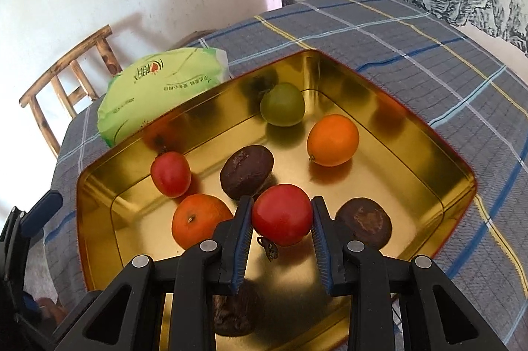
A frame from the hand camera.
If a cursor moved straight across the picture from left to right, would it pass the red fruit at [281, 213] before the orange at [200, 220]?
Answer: No.
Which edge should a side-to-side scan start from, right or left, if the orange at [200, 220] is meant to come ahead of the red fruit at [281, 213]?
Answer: Left.
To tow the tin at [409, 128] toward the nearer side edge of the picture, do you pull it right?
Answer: Yes.
